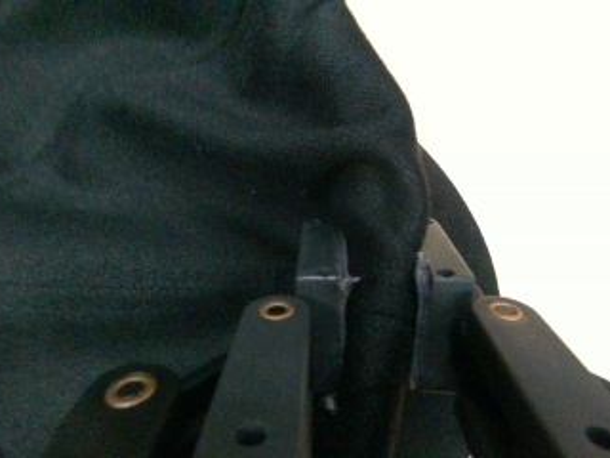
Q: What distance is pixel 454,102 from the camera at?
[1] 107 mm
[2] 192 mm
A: 2
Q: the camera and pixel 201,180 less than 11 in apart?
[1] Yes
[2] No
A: 1
